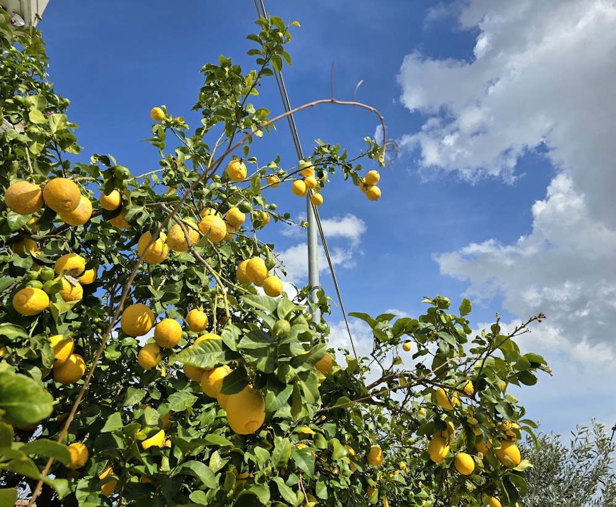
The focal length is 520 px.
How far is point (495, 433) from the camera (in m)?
1.37
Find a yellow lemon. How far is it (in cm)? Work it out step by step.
Location: (24, 198)
Opposite edges: (4, 196), (42, 199)
Size in the image = √((42 - 4)² + (199 - 196)²) = 38 px
Physical size ≈ 7.8 cm
Depth = focal length × physical size / size in the image = 520 × 7.8 / 38 = 106.7 cm
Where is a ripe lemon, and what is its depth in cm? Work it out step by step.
Location: (246, 411)
Opposite edges: (242, 434), (250, 385)
Size in the image = √((250 - 242)² + (434 - 385)²) = 50 px
Physical size ≈ 8.3 cm
Depth = focal length × physical size / size in the image = 520 × 8.3 / 50 = 86.3 cm
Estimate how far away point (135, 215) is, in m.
1.15
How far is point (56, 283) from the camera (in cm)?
105.5
